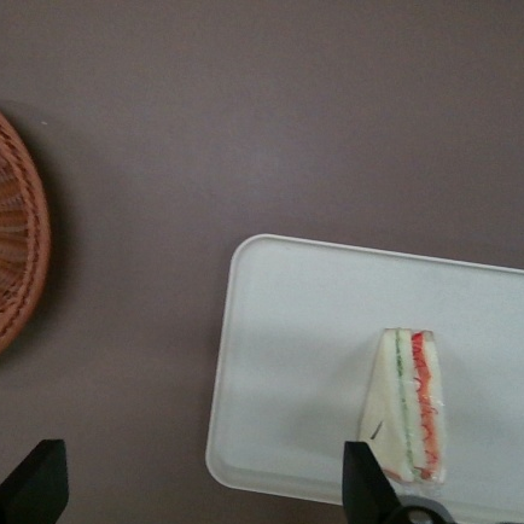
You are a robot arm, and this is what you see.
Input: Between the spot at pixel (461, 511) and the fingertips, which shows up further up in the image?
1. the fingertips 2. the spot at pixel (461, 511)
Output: 1. the fingertips
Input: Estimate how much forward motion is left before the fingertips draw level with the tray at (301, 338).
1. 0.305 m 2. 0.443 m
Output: 1. 0.305 m
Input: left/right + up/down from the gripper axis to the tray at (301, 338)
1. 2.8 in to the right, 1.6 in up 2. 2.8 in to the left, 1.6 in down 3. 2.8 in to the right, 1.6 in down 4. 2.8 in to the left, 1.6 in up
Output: 3. 2.8 in to the right, 1.6 in down
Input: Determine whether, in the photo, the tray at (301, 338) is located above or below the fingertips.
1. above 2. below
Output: 1. above
